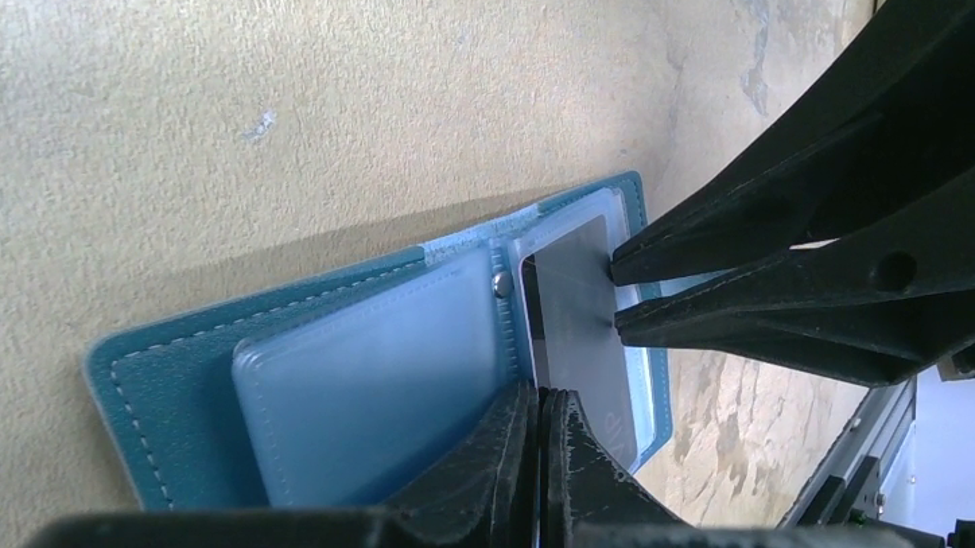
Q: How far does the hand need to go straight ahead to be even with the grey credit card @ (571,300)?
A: about 2.8 centimetres
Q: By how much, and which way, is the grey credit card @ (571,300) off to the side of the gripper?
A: right 0.7 centimetres
